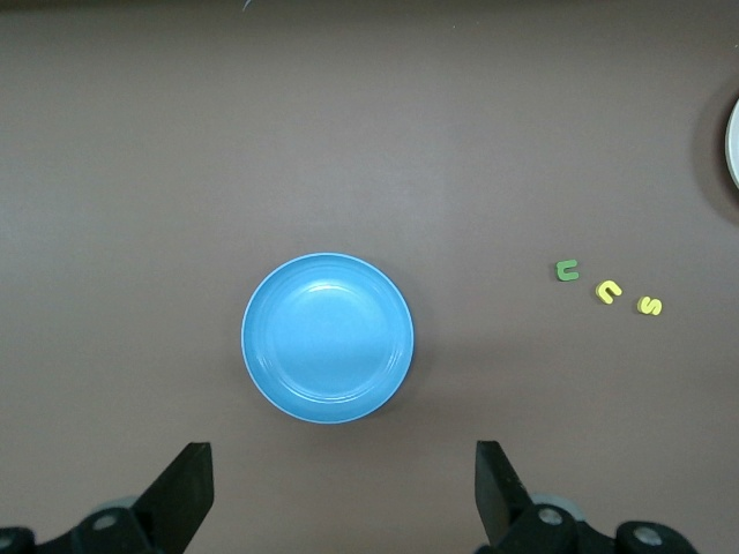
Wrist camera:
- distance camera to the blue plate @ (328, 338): 53.0 cm.
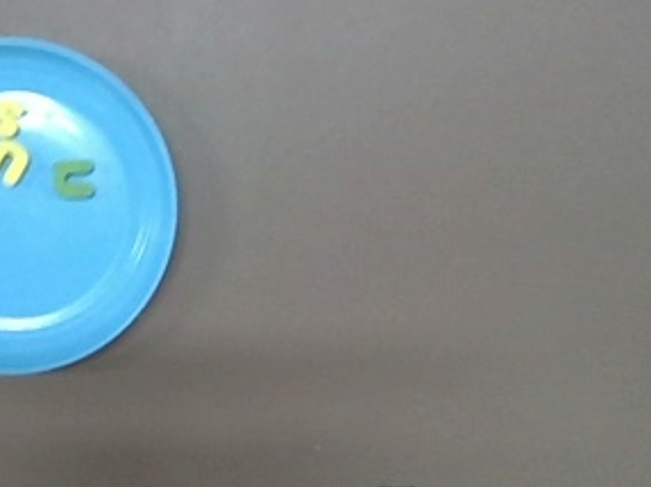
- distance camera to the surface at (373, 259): 55.7 cm.
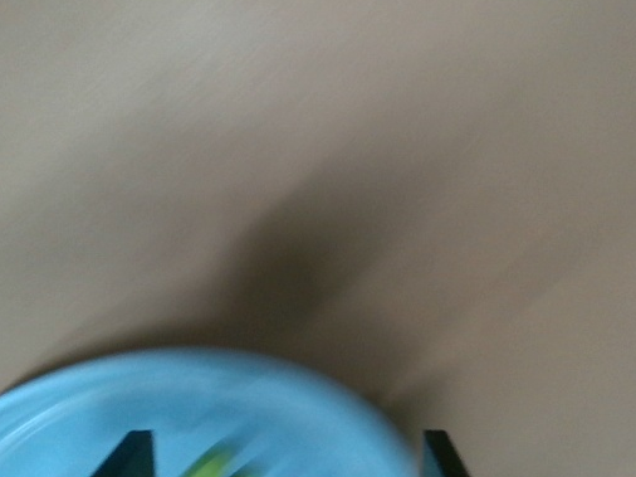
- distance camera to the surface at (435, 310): 19.3 cm.
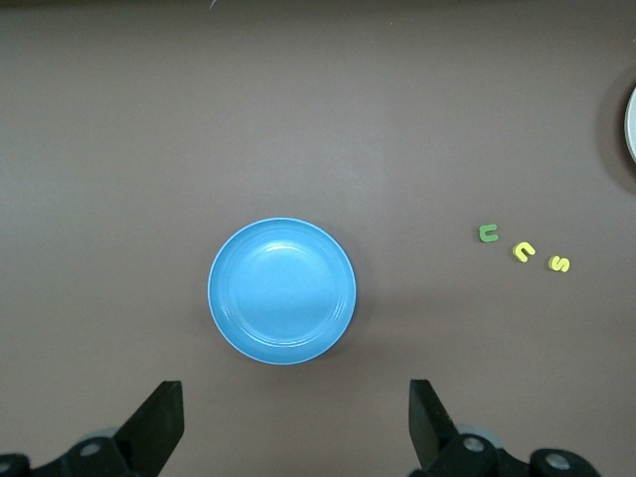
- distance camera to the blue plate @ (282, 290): 52.9 cm.
